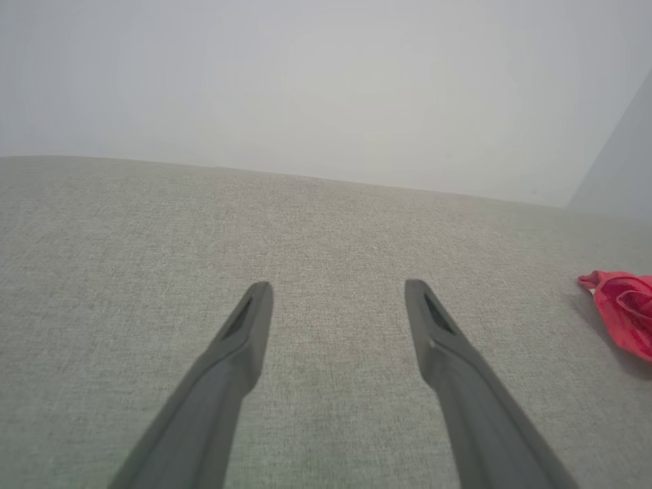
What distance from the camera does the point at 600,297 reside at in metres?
0.238

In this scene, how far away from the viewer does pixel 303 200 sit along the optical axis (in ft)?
1.139

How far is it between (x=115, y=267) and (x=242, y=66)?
1.230 feet

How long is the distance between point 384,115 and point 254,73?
0.717ft

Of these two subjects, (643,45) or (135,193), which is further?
(643,45)

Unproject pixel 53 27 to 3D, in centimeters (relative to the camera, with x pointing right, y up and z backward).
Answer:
(-36.3, 28.9, -43.2)

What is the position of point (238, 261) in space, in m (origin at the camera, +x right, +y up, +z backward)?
(-0.066, -0.013, -0.252)

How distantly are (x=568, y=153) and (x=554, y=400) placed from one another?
24.68 inches

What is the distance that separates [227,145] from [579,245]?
519 mm

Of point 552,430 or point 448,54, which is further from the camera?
point 448,54

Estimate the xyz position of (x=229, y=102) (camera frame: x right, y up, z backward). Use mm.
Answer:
(-149, 222, -512)

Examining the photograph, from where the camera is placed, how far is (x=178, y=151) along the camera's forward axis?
1.798 ft

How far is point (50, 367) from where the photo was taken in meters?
0.176

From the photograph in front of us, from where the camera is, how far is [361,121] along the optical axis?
0.550 metres

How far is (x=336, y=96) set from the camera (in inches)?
20.55

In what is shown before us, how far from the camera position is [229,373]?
0.073m

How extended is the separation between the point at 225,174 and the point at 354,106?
26.1cm

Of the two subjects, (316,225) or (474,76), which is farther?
(474,76)

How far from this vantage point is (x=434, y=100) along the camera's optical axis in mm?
541

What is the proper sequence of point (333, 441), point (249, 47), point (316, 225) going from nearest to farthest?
1. point (333, 441)
2. point (316, 225)
3. point (249, 47)

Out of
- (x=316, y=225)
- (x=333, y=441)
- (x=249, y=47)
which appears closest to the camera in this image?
(x=333, y=441)

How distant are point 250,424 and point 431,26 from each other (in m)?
0.555

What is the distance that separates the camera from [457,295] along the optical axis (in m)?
0.250
